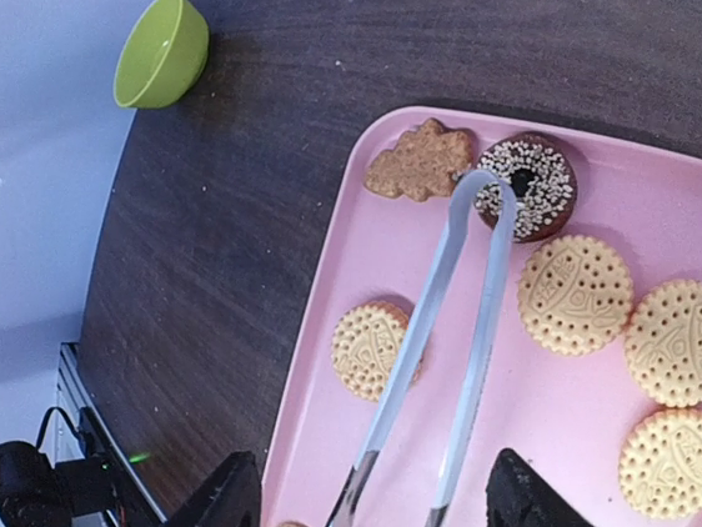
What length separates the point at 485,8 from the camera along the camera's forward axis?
0.621 ft

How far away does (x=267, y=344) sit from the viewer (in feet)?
0.85

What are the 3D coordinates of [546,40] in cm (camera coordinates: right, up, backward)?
(9.4, 10.7, -17.0)

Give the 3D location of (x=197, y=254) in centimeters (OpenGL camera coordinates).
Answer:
(-11.6, 0.7, -30.9)

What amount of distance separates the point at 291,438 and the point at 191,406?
113mm

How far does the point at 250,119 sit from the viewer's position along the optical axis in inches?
11.30

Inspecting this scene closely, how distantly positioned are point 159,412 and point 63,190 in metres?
0.29

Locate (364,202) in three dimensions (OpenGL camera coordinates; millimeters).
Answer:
(7, 32, -220)

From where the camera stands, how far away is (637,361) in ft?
0.43

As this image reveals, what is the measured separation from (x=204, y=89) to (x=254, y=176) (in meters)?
0.12

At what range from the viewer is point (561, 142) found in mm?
158

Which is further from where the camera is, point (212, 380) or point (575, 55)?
point (212, 380)

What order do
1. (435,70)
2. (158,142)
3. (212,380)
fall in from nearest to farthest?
1. (435,70)
2. (212,380)
3. (158,142)

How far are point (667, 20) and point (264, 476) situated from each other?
1.095 ft

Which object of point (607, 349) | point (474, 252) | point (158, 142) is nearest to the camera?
point (607, 349)

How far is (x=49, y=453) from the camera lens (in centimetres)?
52.1

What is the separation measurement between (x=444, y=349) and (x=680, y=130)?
145mm

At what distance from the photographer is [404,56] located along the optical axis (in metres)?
0.22

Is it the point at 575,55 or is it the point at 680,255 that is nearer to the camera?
the point at 680,255

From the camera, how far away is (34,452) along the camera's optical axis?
0.32 m

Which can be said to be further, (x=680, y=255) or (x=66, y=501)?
(x=66, y=501)

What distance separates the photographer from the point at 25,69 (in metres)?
0.33

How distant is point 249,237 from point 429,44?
165 millimetres
